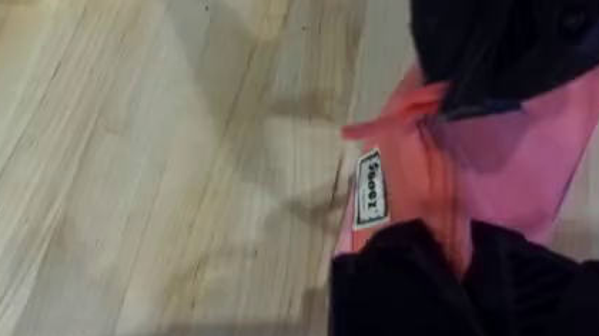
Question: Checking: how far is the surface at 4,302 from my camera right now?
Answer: 25.5 cm.

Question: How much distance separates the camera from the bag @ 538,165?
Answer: 20.6 cm.

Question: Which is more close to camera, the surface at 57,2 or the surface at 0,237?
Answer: The surface at 0,237.

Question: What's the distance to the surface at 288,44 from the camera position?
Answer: 31.6 cm.

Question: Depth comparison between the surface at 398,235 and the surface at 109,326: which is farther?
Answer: The surface at 109,326.

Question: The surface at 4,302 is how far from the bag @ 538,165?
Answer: 25.3 cm.

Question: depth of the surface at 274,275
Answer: 25.8 cm.

